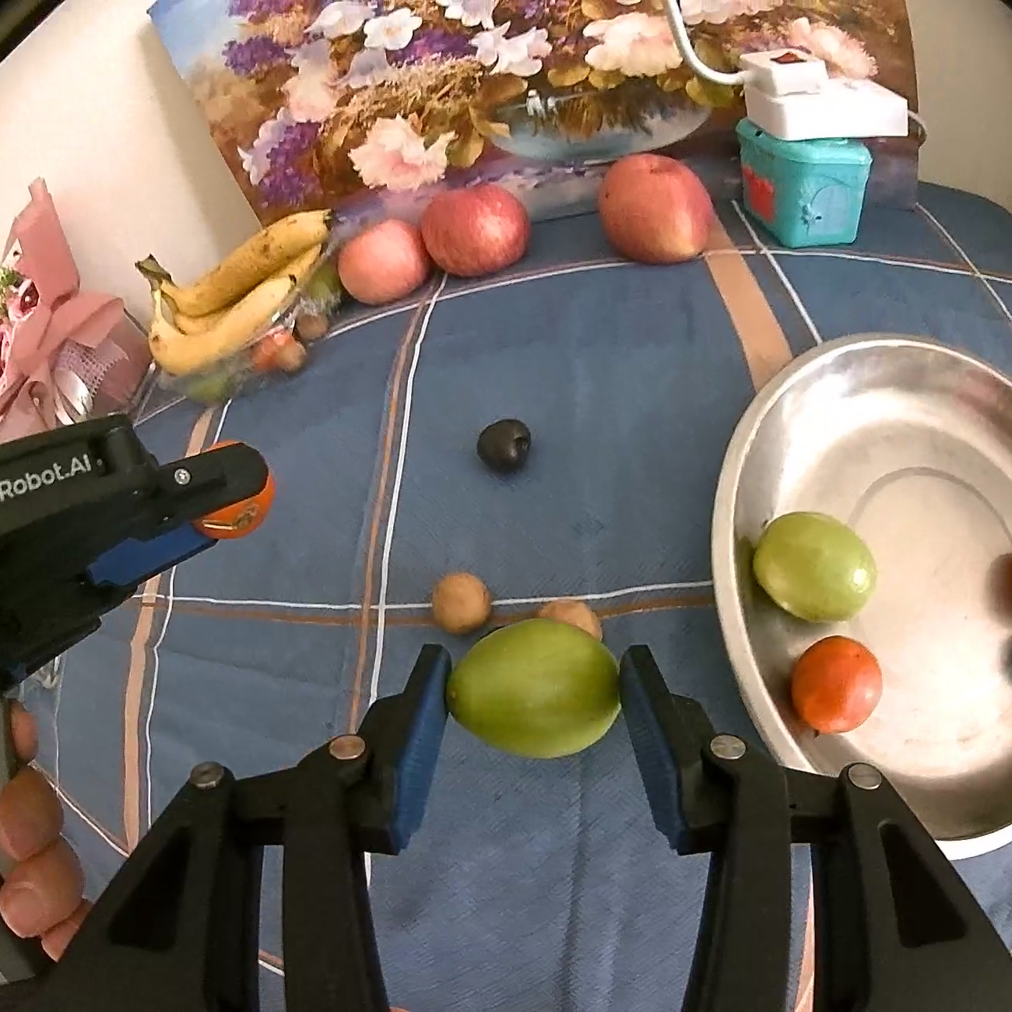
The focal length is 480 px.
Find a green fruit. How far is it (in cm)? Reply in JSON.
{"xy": [535, 688], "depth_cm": 10.7}
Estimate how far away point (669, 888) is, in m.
0.14
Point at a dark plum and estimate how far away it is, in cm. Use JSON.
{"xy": [504, 445], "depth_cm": 22.1}
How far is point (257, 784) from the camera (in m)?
0.07
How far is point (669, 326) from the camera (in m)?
0.24
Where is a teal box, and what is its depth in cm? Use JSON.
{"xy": [802, 186], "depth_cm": 20.4}
